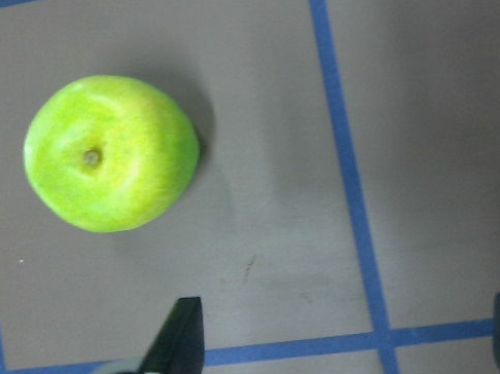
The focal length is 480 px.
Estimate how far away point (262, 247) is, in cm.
28.0
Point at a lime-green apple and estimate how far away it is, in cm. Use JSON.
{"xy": [112, 150], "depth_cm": 23.1}
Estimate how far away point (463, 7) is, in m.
0.270
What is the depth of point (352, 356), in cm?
27.2
